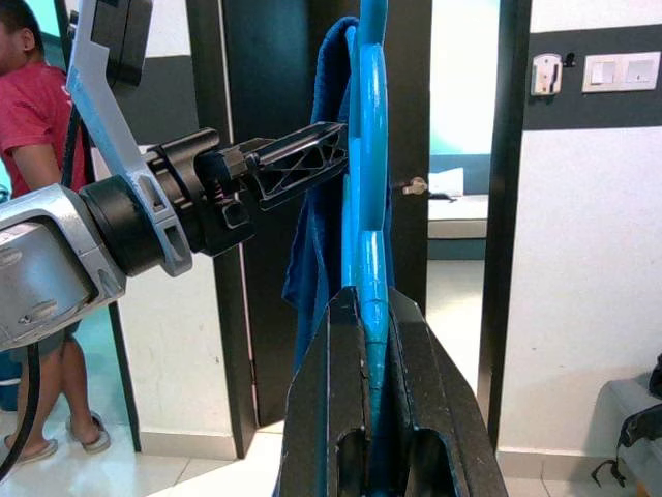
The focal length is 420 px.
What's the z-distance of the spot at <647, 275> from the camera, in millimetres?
The distance from the camera to the spot at <647, 275> is 957 millimetres.

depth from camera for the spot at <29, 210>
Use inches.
From where the picture was taken, the spot at <29, 210> is about 6.2 inches away.

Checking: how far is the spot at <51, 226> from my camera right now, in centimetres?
The z-distance from the camera to the spot at <51, 226> is 16.2 centimetres.

